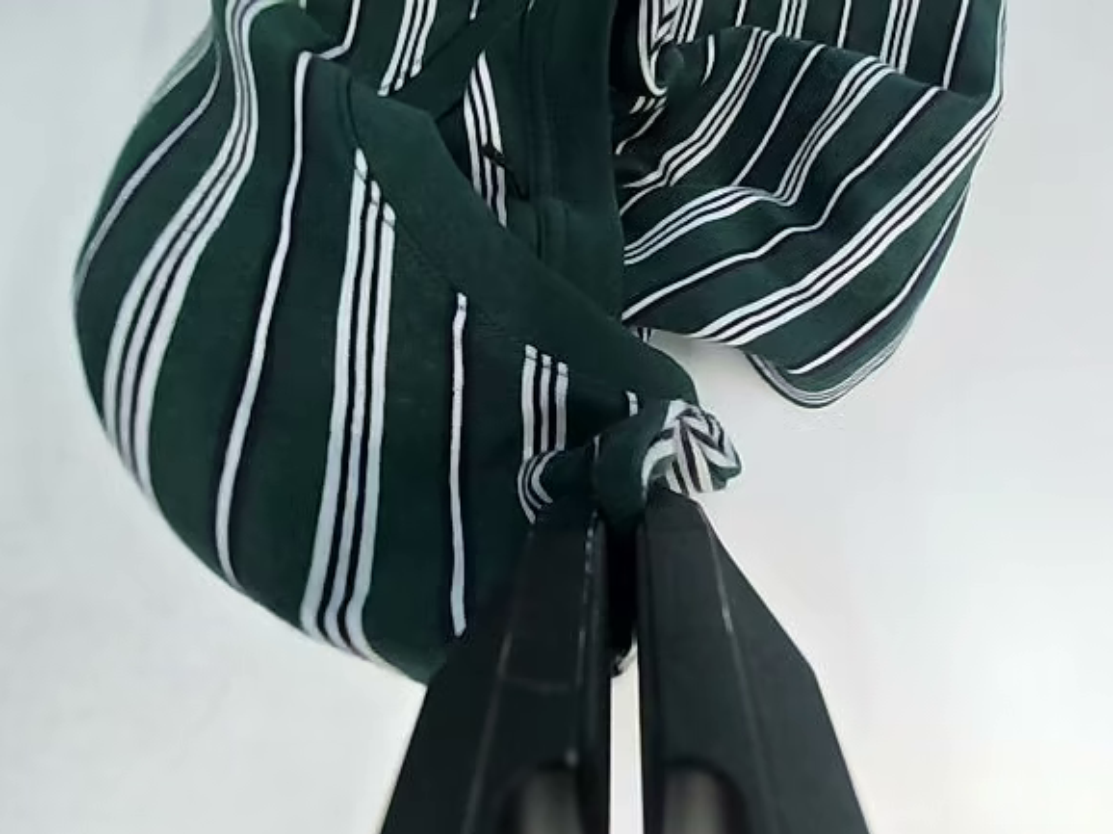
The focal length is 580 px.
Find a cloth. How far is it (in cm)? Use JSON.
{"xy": [395, 235], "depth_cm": 13.3}
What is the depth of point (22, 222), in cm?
16.5
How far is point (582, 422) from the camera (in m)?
0.12
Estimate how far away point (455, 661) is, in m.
0.06
